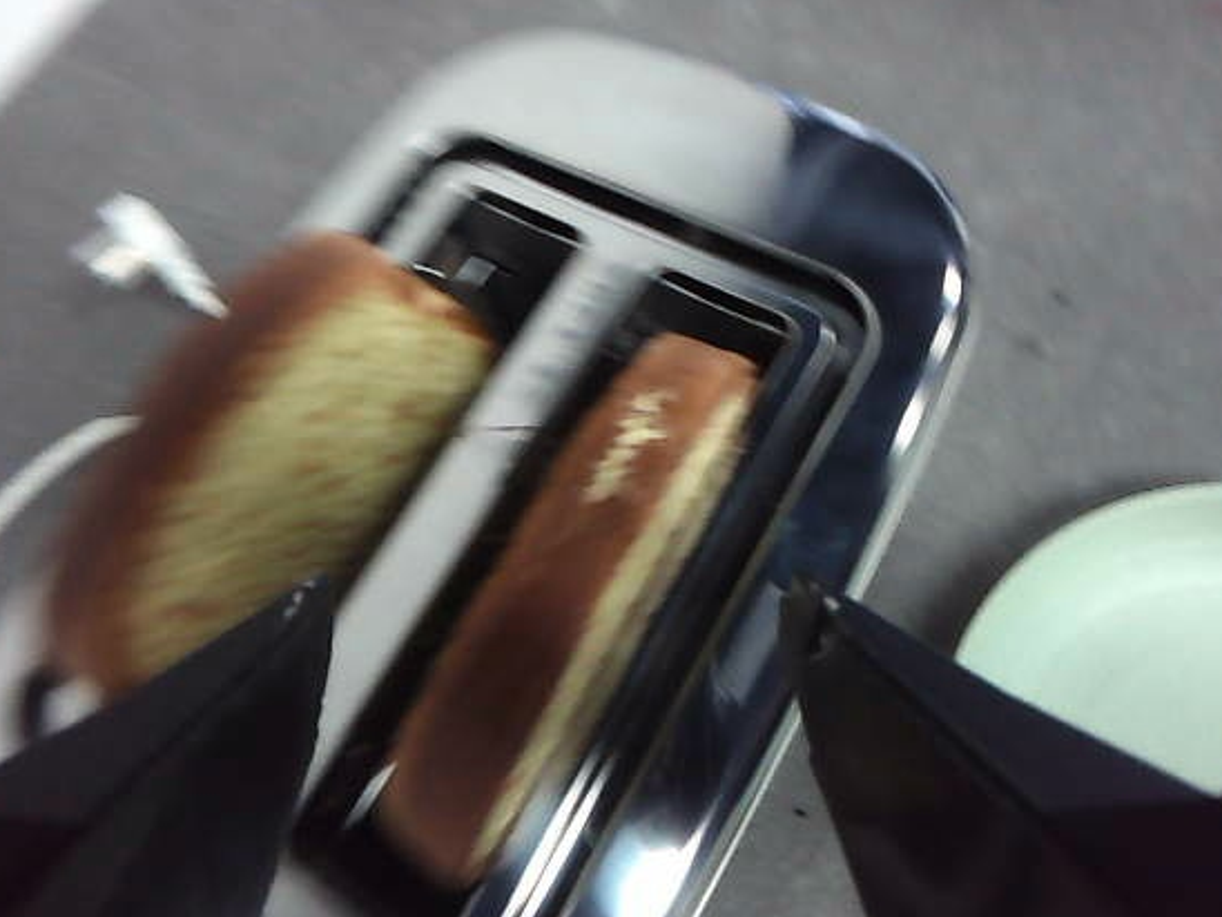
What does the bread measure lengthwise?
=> 0.105 m
